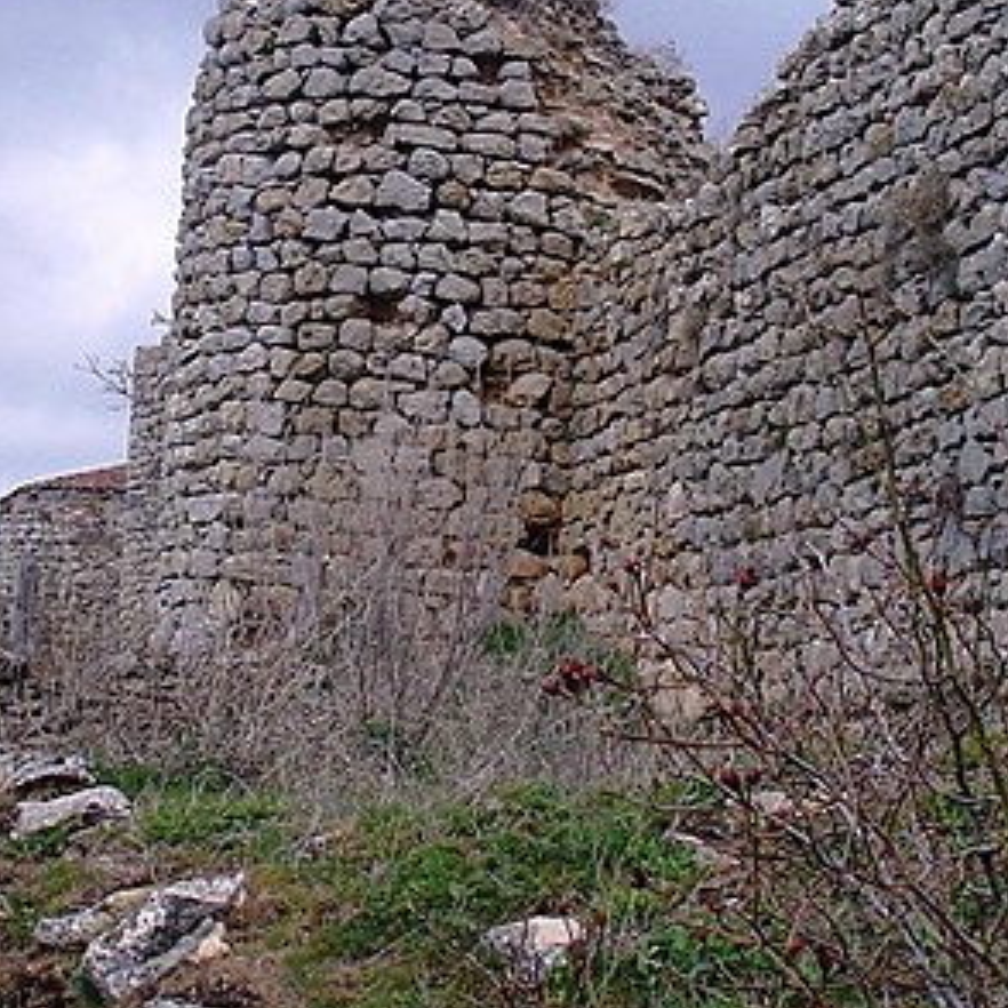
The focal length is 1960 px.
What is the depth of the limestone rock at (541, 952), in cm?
442.2
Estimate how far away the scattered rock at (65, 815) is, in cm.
613.7
